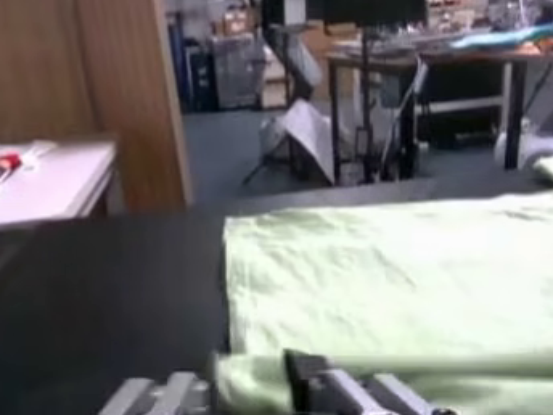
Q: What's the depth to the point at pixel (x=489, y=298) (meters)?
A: 0.34 m
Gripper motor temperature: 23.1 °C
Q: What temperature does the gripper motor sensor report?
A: The gripper motor sensor reports 23.1 °C.
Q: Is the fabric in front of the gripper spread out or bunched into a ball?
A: It is spread out, with some wrinkles.
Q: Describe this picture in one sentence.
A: A pale green cloth lies on a dark table in front of the gripper, with a cluttered workspace of tables, boxes and equipment in the background.
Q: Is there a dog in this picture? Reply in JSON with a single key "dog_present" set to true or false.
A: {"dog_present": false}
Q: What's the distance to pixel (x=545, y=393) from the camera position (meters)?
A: 0.23 m
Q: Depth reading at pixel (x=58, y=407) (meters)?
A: 0.27 m
